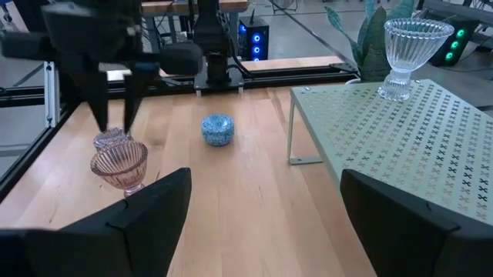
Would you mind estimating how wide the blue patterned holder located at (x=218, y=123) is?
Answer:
Around 5.7 cm
